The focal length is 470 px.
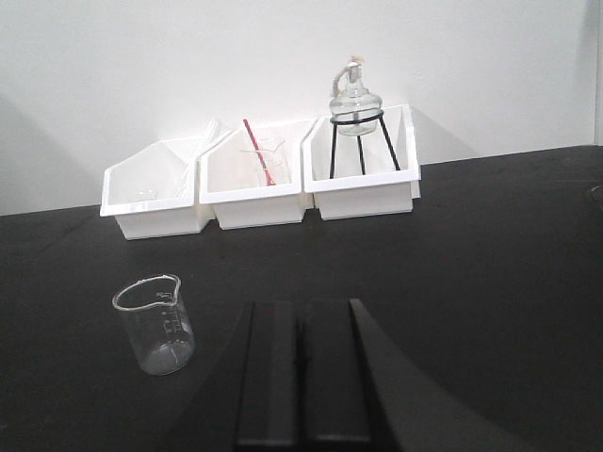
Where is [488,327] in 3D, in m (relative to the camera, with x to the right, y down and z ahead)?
(0.158, 0.099, 0.393)

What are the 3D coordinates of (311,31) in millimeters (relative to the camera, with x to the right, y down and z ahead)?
(18, -295, 771)

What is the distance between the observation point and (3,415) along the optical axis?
1.305 ft

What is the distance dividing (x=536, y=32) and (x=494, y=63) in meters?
0.072

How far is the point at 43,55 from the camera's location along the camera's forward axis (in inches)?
34.02

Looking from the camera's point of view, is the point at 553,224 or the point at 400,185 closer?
the point at 553,224

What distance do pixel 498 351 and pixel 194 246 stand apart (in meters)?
0.435

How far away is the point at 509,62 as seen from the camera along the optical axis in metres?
0.741

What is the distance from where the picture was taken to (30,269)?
2.285 ft

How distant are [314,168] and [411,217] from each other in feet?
0.489

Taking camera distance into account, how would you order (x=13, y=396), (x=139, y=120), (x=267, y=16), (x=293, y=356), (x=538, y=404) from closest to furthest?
(x=293, y=356) → (x=538, y=404) → (x=13, y=396) → (x=267, y=16) → (x=139, y=120)

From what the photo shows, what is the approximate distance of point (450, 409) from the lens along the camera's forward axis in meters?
0.073

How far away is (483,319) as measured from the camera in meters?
0.403

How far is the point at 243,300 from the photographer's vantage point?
0.503 meters

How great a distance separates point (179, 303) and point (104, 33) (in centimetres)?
63.1

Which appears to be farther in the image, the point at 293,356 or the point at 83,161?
the point at 83,161

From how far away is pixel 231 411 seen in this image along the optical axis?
7.6cm

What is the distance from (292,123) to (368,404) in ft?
2.553

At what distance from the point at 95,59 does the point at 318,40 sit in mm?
409

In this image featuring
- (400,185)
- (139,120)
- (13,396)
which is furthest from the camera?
(139,120)

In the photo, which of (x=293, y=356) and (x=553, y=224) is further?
(x=553, y=224)

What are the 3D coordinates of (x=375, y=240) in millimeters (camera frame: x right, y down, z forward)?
(94, 38, 578)

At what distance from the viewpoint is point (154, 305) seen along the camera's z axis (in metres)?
0.382
